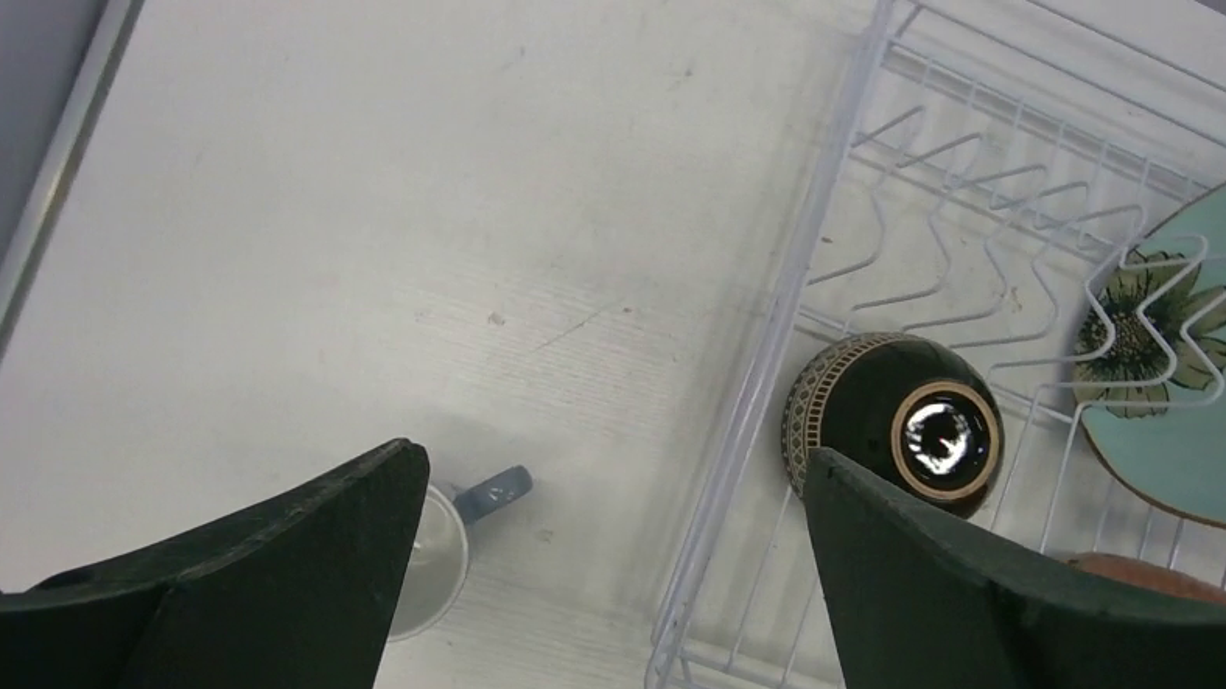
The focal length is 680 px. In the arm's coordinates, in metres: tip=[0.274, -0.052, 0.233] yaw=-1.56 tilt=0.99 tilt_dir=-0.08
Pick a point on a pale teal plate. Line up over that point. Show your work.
Pale teal plate: at (1203, 459)
Going straight down, the gripper lands at: (572, 453)
Gap right in the image ≈ 0.305 m
Gap up in the image ≈ -0.001 m
Image right, in the arm's axes = (cos(yaw), sin(yaw)) = (cos(-1.56), sin(-1.56)) = (0.011, -1.000)
Image up, in the arm's axes = (-sin(yaw), cos(yaw)) = (1.000, 0.011)
Move = gap right × image right + gap up × image up = 0.305 × (0.011, -1.000) + (-0.001) × (1.000, 0.011) = (0.002, -0.305) m
New position = tip + move = (0.274, -0.052) + (0.002, -0.305) = (0.276, -0.357) m
Length of the move = √(0.002² + (-0.305)²) = 0.305 m
Lined up already (within 0.02 m)? 0.305 ≥ 0.02, so no
